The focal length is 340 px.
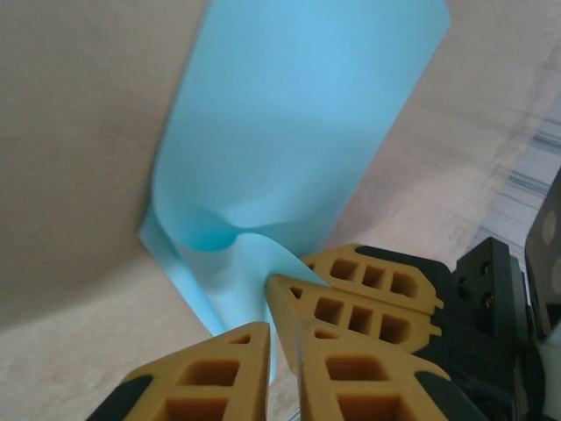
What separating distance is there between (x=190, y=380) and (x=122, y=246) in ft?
0.124

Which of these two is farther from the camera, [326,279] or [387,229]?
[387,229]

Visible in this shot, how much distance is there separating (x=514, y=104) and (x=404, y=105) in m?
0.238

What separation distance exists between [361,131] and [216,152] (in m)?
0.074

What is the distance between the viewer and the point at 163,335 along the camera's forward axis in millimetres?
117

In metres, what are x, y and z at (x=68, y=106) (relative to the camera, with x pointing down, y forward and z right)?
(-0.019, 0.063, -0.039)

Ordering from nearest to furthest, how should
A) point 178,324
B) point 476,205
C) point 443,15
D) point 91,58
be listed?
1. point 91,58
2. point 178,324
3. point 443,15
4. point 476,205

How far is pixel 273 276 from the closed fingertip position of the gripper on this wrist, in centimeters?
4.1

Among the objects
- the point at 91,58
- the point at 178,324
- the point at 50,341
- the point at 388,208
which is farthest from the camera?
the point at 388,208

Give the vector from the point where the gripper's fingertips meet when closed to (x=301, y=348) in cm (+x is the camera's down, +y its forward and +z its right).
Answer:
(-0.4, -2.0, 0.5)

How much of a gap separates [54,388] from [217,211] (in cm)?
6.7

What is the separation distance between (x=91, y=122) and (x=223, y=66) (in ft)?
0.107

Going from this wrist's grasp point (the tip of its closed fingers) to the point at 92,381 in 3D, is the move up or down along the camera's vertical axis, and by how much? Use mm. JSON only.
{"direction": "down", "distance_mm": 19}

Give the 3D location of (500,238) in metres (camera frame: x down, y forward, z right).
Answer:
(0.055, 0.625, 0.414)

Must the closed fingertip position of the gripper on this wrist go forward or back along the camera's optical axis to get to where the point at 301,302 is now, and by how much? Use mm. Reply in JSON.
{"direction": "forward", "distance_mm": 32}

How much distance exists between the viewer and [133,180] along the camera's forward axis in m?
0.080

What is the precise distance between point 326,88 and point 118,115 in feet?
0.225

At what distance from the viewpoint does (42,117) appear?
0.200 ft

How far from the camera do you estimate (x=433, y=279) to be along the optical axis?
13.5 cm

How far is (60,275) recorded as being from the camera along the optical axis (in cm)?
7.9

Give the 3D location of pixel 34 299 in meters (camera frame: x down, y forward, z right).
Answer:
(0.021, 0.077, -0.055)

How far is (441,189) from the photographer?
28.5cm

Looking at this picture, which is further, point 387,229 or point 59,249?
point 387,229

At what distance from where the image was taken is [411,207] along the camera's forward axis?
0.249 meters

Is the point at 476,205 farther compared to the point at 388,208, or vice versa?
the point at 476,205

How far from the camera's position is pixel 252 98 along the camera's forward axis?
93mm

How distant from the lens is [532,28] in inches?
9.53
